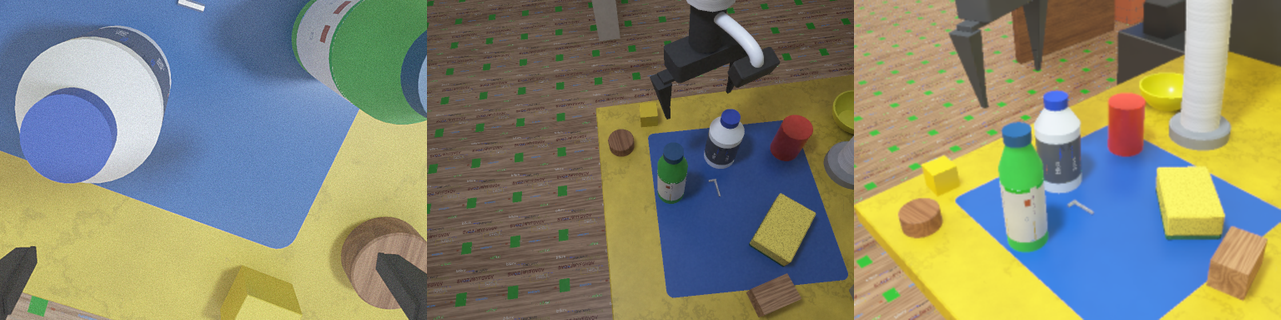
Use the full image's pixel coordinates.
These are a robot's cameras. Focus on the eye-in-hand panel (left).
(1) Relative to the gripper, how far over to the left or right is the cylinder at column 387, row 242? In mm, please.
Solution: right by 106
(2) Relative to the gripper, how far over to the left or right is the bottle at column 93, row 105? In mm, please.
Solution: left by 35
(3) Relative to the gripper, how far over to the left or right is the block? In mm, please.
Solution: right by 36
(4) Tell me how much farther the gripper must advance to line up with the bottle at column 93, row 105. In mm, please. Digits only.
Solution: 27
